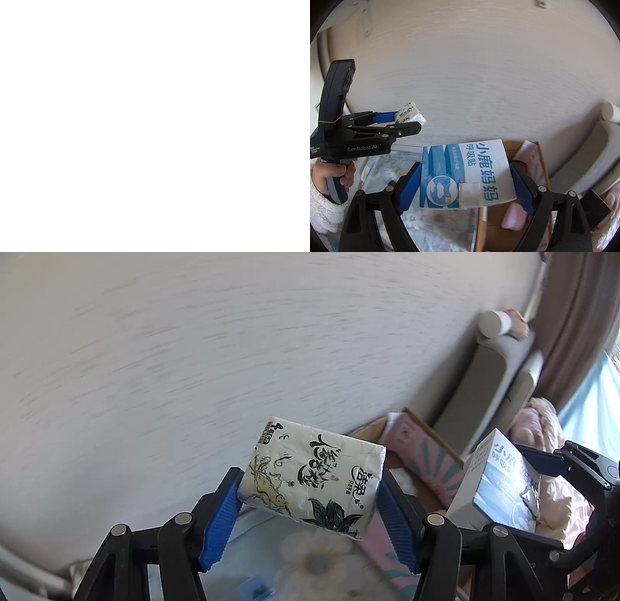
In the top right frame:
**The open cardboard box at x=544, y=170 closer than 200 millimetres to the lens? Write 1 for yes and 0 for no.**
0

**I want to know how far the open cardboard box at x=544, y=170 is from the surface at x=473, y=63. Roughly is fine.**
I get 302 millimetres.

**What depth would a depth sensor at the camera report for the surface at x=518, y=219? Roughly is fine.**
I'd say 219 millimetres.

